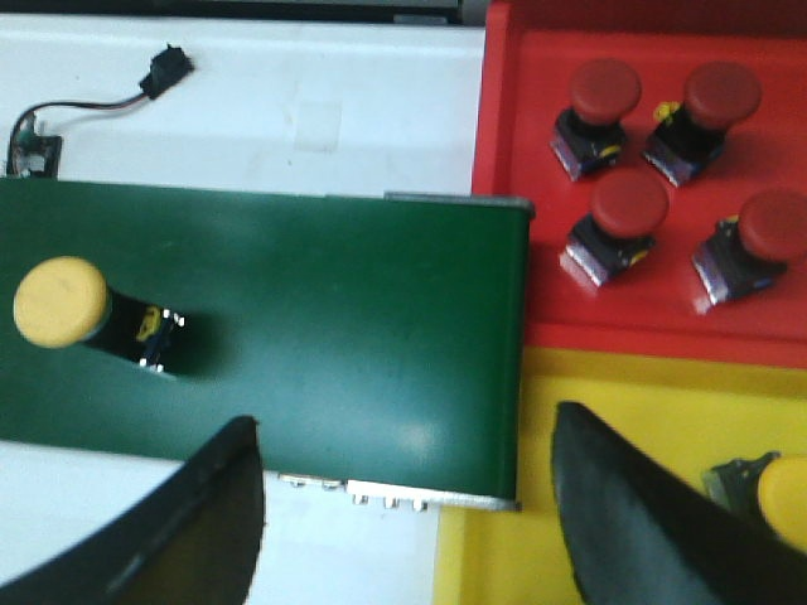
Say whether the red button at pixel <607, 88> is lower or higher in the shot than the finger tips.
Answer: Higher
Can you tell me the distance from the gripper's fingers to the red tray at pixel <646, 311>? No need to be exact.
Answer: 28 cm
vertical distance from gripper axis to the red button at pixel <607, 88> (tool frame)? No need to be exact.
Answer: Up: 5 cm
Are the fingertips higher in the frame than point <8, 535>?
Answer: Yes
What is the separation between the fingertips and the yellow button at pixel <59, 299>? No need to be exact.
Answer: 20 cm
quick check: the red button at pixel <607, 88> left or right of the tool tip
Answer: Right
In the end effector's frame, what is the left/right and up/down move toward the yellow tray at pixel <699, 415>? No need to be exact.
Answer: Right: 16 cm; down: 11 cm
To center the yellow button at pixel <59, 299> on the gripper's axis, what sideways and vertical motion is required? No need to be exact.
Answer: Left: 14 cm; down: 2 cm
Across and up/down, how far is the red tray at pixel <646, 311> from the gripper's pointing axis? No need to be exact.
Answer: Right: 14 cm; down: 7 cm
